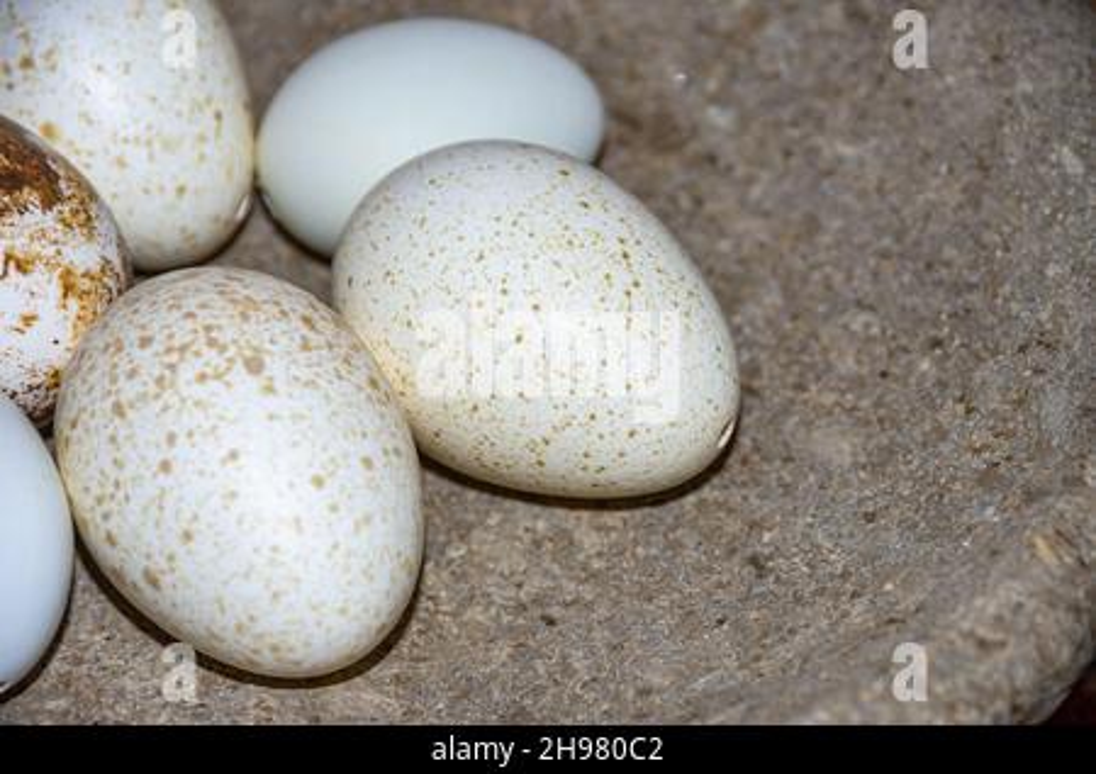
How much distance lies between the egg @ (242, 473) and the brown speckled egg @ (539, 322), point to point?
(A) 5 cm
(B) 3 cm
A
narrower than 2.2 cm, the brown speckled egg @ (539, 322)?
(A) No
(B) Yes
A
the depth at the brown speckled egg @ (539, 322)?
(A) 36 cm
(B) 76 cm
A
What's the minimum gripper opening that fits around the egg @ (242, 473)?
5 cm
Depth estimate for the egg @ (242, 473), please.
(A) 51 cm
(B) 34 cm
B
